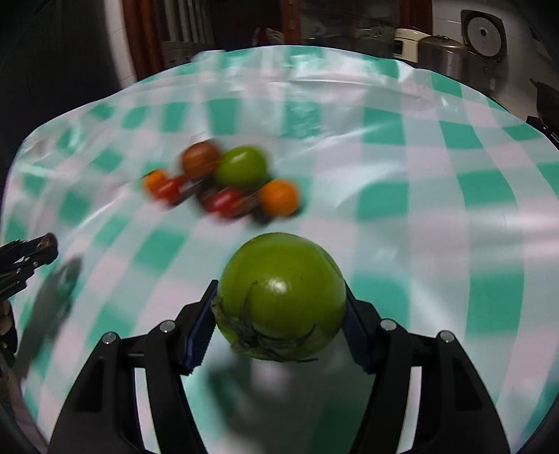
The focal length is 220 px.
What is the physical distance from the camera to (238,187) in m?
0.235

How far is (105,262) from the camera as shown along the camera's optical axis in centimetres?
19.9

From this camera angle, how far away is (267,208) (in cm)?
22.2

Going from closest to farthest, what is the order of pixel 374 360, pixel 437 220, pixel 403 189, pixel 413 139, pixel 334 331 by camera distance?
pixel 374 360 < pixel 334 331 < pixel 437 220 < pixel 403 189 < pixel 413 139

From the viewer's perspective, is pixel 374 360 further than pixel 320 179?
No

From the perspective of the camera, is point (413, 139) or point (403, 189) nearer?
point (403, 189)

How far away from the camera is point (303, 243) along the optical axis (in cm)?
8.9

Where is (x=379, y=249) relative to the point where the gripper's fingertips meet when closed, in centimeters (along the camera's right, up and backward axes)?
(9.1, 1.8, -6.0)

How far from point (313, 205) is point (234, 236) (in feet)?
0.305

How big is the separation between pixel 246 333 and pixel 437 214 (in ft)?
0.607

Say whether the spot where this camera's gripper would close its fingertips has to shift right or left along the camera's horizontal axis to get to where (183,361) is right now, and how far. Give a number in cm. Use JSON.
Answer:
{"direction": "left", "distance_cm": 3.5}

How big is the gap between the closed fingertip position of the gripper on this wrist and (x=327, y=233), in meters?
0.100

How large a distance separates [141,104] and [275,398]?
0.503m

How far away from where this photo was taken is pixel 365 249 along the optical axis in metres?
0.193

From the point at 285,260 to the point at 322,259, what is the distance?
1.8 cm

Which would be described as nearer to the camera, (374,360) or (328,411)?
(374,360)

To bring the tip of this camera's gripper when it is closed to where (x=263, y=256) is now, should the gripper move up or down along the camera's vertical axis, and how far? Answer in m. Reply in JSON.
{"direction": "up", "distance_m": 0.026}

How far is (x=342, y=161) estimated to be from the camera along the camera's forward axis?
247 millimetres

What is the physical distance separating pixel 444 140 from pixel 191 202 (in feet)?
1.119

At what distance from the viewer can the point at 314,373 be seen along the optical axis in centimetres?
12.6

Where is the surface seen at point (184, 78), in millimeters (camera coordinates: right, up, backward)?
(-170, 267, -284)

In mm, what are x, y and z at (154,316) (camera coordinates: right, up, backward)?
(-114, -78, -157)

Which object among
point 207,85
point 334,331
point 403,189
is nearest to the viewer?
point 334,331

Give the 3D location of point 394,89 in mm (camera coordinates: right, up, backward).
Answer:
(157, 195, -222)

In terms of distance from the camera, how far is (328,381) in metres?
0.120

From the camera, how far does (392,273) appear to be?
0.172 m

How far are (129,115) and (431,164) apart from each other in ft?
1.719
